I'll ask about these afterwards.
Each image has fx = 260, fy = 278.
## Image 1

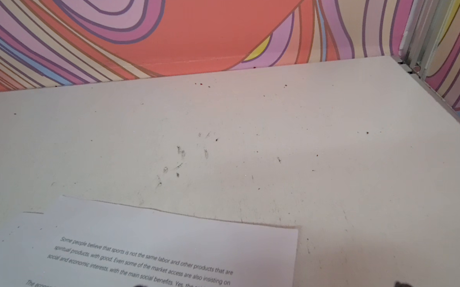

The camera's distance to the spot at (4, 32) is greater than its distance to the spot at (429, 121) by 153 millimeters.
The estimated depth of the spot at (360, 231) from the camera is 183 millimeters.
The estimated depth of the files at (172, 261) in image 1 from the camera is 192 millimeters.
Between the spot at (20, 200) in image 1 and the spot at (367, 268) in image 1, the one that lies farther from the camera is the spot at (20, 200) in image 1.
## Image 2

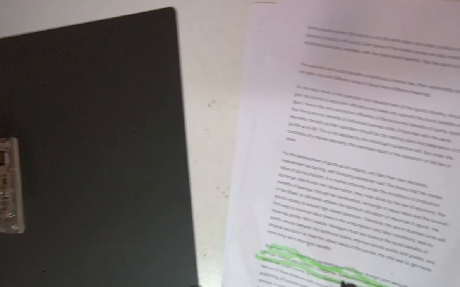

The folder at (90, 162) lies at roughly 300 millimeters from the camera.
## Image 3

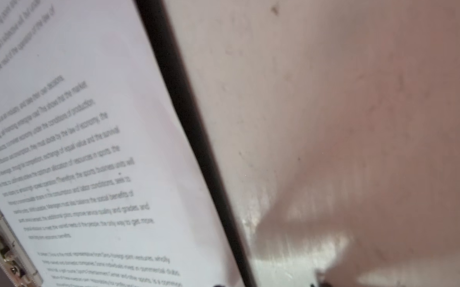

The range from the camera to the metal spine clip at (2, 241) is 237 millimeters.
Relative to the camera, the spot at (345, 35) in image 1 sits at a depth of 389 millimeters.
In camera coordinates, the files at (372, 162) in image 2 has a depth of 211 millimeters.
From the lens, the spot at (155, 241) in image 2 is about 276 millimeters away.
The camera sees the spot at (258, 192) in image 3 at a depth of 87 millimeters.
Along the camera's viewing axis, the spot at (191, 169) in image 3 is 97 millimeters out.
